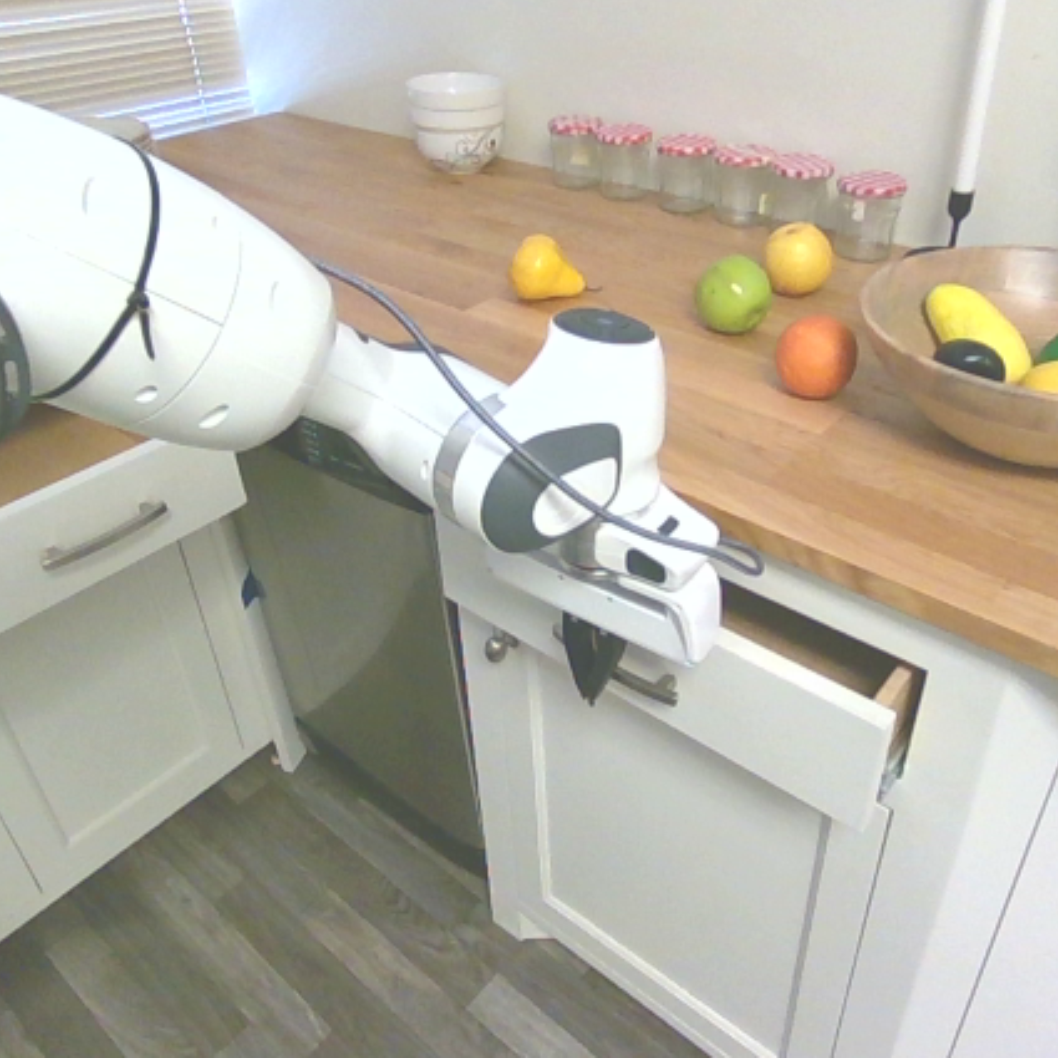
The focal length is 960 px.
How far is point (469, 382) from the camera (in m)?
0.614
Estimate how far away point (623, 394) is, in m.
0.610
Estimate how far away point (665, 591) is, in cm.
67.0
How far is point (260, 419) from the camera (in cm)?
40.7
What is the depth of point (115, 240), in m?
0.333
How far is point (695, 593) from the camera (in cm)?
67.2
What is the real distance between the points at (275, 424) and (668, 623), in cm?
36.8
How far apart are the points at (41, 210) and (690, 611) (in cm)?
47.5
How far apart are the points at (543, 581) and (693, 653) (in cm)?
13.8
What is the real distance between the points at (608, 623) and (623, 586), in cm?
4.3
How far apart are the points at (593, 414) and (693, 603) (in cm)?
16.3
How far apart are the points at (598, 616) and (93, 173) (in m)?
0.500
